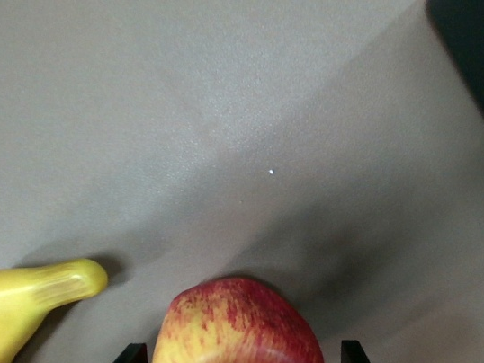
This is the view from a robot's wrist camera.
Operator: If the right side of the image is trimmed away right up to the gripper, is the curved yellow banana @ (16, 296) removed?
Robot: no
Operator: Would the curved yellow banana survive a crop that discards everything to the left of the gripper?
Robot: no
